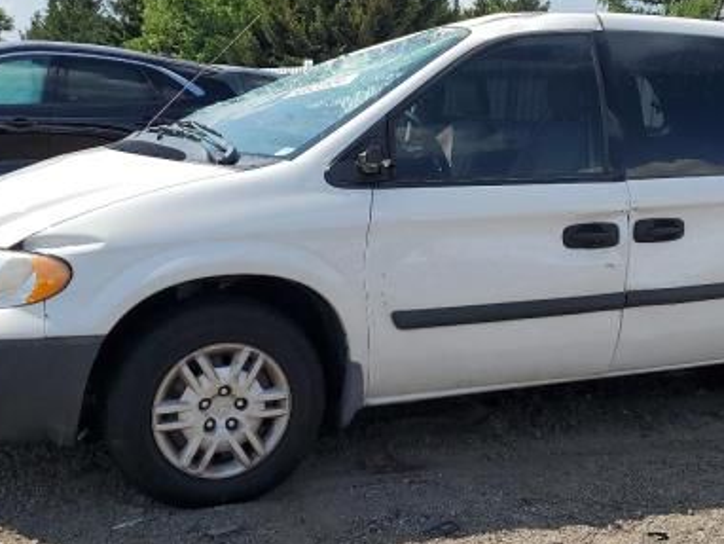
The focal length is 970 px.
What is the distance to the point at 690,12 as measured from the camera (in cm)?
5180

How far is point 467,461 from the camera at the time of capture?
404 centimetres

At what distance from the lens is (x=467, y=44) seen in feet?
12.7

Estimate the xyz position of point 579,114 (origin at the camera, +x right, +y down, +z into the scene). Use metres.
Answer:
(0.91, -0.66, 3.98)

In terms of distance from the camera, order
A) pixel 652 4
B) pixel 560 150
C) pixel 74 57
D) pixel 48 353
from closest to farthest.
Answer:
pixel 48 353 → pixel 560 150 → pixel 74 57 → pixel 652 4

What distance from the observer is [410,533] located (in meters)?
3.41

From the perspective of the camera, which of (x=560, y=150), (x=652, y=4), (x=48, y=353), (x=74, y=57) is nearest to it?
(x=48, y=353)

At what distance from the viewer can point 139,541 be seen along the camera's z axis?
330 centimetres

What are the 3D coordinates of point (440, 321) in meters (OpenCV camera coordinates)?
(0.30, 0.19, 3.72)

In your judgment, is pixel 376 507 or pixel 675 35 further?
pixel 675 35

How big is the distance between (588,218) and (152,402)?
1.83 m

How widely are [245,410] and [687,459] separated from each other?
196 centimetres

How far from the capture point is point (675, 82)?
4220 millimetres

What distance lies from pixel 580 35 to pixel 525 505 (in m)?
1.97

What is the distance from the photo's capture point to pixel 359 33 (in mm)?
34526

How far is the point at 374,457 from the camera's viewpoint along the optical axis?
4.07 m

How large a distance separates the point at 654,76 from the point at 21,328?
110 inches

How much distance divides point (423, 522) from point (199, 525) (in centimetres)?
78

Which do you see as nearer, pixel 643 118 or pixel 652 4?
pixel 643 118

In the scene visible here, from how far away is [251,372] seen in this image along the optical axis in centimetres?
348

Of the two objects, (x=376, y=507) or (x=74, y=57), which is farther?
(x=74, y=57)

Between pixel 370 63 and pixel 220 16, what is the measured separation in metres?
35.5

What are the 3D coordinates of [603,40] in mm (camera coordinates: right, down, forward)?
(1046, -1001, 4098)
